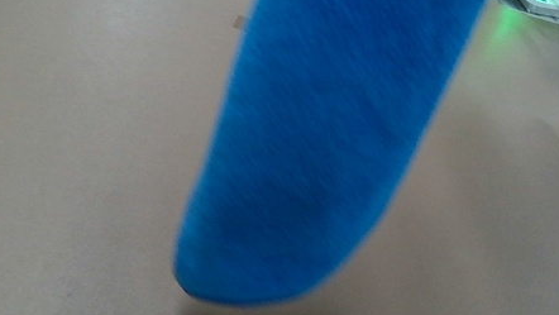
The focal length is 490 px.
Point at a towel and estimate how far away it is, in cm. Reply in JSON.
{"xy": [350, 79], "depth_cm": 19.3}
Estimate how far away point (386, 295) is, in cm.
37.2
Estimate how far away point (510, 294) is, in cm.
40.7
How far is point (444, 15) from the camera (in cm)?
18.2
